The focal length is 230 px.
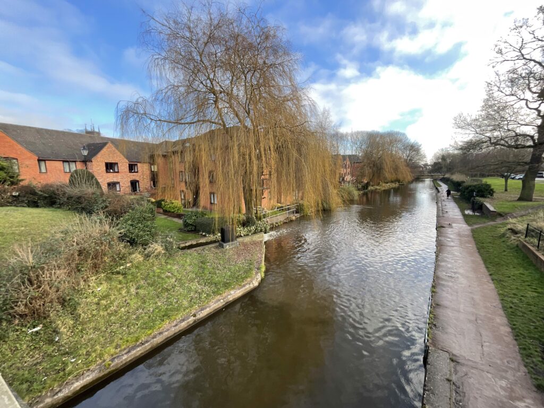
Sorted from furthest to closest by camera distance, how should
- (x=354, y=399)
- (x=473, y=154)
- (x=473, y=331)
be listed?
(x=473, y=154), (x=473, y=331), (x=354, y=399)

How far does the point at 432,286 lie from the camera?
23.1 ft

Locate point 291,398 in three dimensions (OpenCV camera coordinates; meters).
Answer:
(0.35, 3.45, 4.10)

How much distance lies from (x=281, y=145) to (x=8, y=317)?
28.7 ft

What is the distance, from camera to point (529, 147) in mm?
16188

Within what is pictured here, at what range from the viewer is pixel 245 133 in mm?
8938

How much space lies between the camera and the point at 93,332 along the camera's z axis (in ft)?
16.5

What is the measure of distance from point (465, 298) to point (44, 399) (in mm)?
9284

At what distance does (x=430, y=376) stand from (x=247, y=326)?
392 cm

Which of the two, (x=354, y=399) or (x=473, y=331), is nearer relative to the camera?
(x=354, y=399)

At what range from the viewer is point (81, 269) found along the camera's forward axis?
6219mm

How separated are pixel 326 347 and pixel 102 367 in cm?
461

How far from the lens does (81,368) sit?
4.33 metres

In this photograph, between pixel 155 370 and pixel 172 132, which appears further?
pixel 172 132

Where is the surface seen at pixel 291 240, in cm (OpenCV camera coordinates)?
(113, 206, 1310)

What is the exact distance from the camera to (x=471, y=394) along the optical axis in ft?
11.8

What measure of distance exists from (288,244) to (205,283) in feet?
19.4

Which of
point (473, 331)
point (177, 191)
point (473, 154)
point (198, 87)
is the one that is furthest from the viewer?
point (473, 154)

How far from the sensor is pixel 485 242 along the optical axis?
10570 millimetres

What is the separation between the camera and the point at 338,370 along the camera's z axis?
4.68m

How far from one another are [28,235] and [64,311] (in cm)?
537

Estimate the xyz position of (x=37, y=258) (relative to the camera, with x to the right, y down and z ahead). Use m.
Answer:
(-5.59, 1.31, 5.52)

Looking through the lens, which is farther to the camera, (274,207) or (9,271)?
(274,207)
